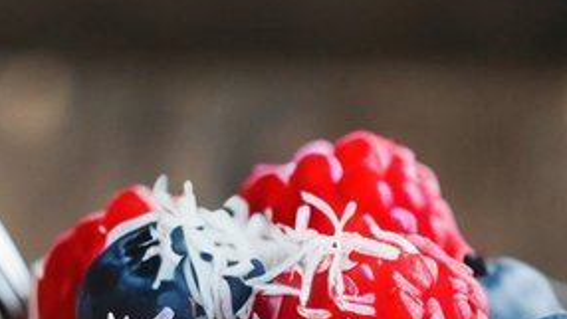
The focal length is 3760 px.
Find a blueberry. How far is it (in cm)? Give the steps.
Position in the image: (153, 292)
Edge pixels: (82, 280), (250, 296)
Size in the image = sqrt((250 - 82)^2 + (296 - 280)^2) = 169 px
Real size ≈ 1.5 cm
Distance = focal length * real size / size in the image = 3760 * 1.5 / 169 = 33.4 cm
